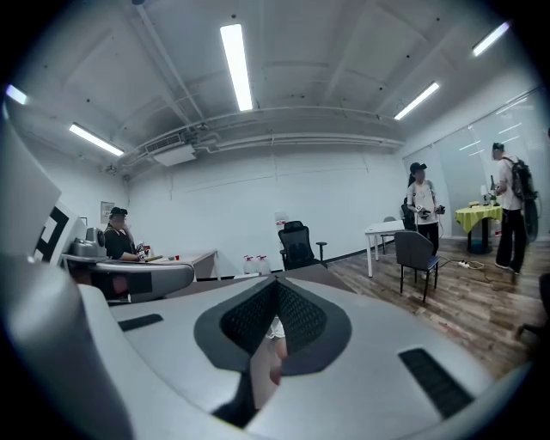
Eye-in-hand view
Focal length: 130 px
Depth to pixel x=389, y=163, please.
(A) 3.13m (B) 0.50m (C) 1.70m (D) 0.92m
A
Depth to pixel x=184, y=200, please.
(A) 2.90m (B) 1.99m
A
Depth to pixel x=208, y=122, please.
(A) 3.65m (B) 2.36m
B
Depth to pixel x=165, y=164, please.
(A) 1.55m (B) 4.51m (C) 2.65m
C
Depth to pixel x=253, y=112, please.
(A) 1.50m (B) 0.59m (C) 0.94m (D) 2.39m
D
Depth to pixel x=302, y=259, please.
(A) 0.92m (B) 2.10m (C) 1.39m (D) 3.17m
B
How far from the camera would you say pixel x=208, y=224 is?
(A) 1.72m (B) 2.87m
B
